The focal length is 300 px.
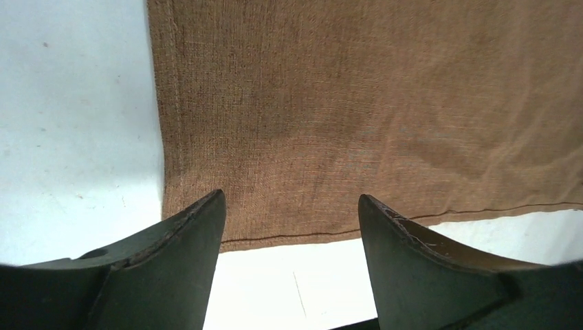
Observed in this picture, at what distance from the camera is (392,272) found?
0.099m

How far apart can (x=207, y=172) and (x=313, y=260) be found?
109 millimetres

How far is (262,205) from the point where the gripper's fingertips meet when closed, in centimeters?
4.6

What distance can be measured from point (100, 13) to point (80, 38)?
14mm

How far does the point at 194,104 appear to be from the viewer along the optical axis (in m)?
0.156

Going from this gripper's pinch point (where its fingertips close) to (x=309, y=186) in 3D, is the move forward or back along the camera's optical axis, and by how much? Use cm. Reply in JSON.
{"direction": "forward", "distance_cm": 5.1}

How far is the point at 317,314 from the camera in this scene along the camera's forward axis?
25.1 cm

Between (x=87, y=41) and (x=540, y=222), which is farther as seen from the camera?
(x=540, y=222)

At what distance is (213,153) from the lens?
0.169 m

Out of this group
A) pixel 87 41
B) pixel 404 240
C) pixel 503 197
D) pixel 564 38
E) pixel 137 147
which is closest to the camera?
pixel 404 240

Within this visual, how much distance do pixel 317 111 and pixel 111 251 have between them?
5.30 inches

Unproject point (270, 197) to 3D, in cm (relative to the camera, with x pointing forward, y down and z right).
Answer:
(19.1, 2.0, -1.4)

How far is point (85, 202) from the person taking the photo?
15.2cm

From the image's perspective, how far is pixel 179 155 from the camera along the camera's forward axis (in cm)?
16.0

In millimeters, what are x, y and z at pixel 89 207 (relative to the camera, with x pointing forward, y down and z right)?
(154, 22, -107)

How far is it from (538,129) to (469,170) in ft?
0.274

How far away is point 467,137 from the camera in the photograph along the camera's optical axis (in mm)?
236

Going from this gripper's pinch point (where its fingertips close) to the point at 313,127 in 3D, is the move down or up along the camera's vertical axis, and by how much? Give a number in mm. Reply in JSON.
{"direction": "up", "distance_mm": 42}

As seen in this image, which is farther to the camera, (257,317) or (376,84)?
(257,317)

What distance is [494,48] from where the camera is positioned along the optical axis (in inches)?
8.38

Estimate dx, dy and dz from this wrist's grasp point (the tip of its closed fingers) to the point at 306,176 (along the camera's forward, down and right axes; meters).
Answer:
(0.047, -0.011, 0.011)

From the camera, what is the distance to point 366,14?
6.66 inches

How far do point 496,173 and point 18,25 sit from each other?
33.9 cm

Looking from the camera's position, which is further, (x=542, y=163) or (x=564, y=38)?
(x=542, y=163)

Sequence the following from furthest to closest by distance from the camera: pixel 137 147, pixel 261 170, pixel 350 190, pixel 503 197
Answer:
pixel 503 197 → pixel 350 190 → pixel 261 170 → pixel 137 147

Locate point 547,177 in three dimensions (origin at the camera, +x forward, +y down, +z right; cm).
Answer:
(30.2, 1.1, 26.3)

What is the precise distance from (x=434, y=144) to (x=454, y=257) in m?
0.175
